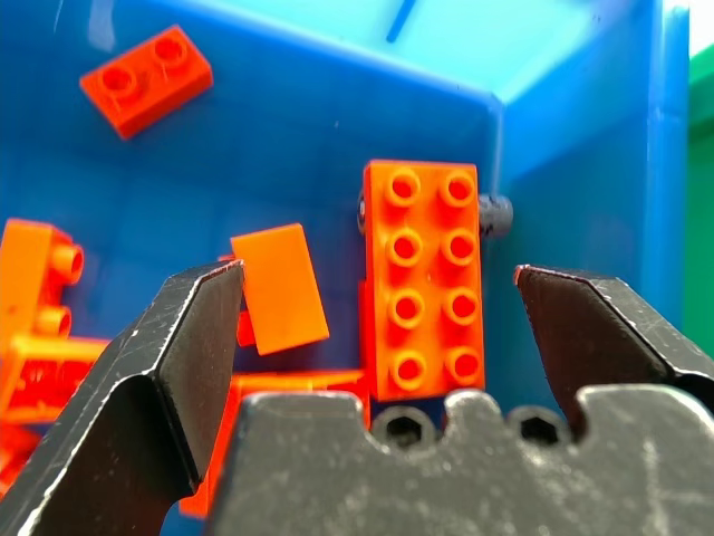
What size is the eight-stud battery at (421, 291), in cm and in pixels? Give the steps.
Physical span ≈ 6.8 cm
Edge pixels: (419, 162), (424, 398)
Span in the image = √((424 - 419)² + (398 - 162)²) = 236 px
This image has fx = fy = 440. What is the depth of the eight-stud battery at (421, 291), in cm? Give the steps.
Depth = focal length · physical span / span in the image = 440 · 6.8 / 236 = 12.7 cm
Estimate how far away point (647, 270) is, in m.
0.102
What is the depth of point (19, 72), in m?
0.135
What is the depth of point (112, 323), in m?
0.129
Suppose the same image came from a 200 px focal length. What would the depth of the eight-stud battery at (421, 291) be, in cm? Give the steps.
Depth = focal length · physical span / span in the image = 200 · 6.8 / 236 = 5.8 cm
